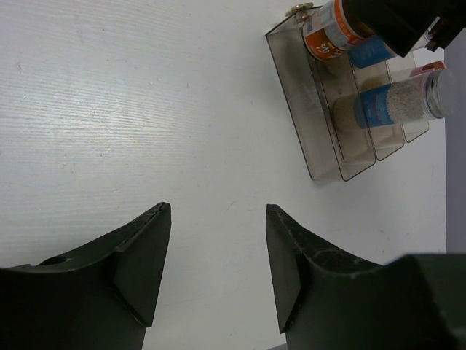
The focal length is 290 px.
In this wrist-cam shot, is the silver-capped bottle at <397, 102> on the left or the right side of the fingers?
right

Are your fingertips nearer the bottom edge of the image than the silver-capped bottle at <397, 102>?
yes

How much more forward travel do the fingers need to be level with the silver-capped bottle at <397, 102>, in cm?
22.7

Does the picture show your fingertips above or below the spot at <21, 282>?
above

